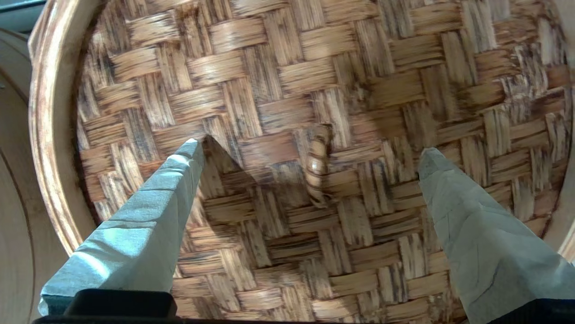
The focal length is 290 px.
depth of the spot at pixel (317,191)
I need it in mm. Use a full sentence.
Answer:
The camera is separated from the spot at pixel (317,191) by 146 millimeters.
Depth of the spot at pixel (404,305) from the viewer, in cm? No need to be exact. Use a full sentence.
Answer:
The distance between the lens and the spot at pixel (404,305) is 16 centimeters.
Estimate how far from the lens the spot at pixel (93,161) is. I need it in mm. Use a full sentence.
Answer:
From the lens, the spot at pixel (93,161) is about 148 millimeters away.
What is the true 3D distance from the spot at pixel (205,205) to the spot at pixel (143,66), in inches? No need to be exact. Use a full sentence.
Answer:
The Euclidean distance from the spot at pixel (205,205) to the spot at pixel (143,66) measures 3 inches.
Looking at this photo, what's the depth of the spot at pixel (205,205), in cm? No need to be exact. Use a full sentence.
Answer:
Relative to the camera, the spot at pixel (205,205) sits at a depth of 15 centimeters.
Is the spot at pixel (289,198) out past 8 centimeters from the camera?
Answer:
Yes
